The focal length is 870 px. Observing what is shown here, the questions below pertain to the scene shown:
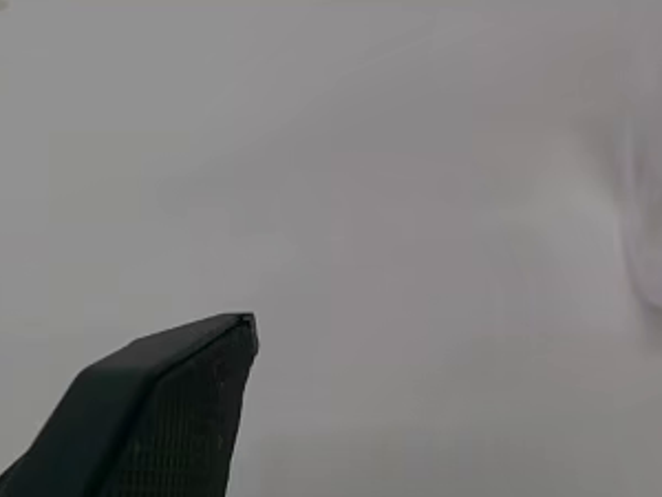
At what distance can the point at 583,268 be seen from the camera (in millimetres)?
173

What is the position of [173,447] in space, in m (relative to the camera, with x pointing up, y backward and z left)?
(-0.017, -0.078, 0.013)

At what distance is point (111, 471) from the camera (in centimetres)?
6.8

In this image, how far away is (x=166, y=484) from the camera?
0.08 metres

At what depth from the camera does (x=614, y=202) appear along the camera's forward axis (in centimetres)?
17.8

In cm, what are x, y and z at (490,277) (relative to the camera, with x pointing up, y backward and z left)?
(-0.6, -17.5, -3.3)

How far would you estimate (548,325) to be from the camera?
16.5cm

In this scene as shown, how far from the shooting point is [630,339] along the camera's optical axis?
16.1cm

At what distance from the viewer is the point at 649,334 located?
0.529 ft

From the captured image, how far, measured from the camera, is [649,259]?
6.38 inches

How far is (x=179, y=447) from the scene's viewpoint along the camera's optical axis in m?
0.08
